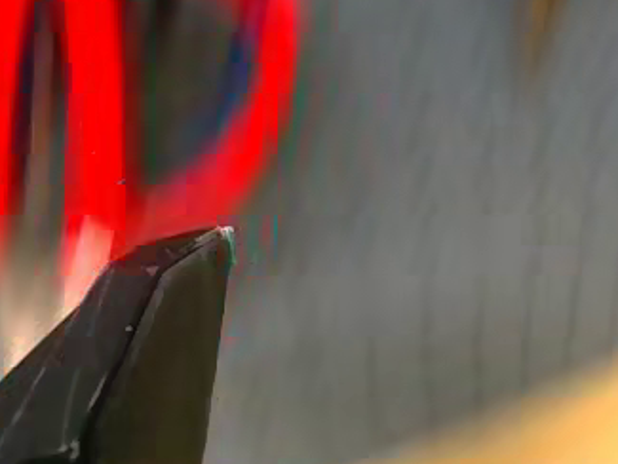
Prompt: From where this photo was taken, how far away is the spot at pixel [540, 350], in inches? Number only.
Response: 13

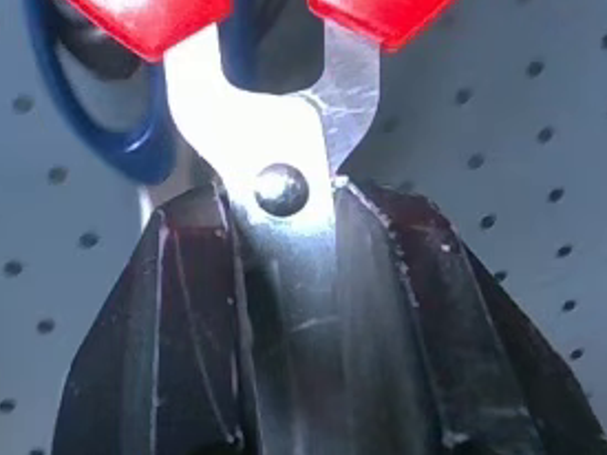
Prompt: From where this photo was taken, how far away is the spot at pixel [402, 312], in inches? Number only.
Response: 3

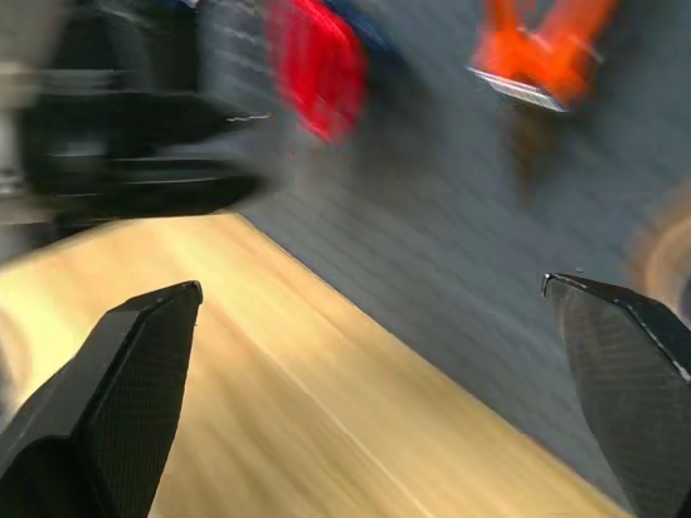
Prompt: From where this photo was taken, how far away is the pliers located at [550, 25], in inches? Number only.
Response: 9

